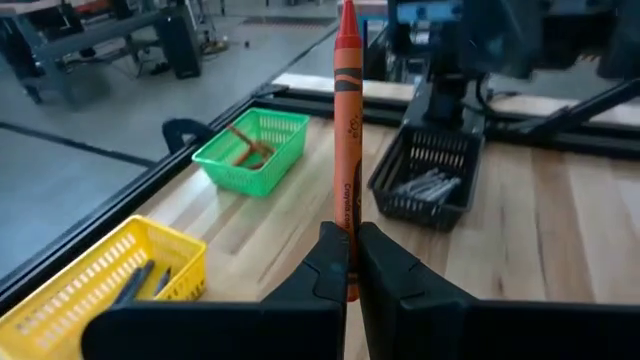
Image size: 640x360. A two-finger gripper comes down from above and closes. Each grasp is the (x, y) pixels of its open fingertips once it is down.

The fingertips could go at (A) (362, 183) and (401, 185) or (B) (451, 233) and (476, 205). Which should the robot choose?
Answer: A

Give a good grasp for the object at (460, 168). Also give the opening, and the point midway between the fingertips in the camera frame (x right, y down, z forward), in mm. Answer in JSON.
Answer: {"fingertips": [[370, 163], [410, 172]], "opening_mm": 56, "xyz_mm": [92, -20, 440]}

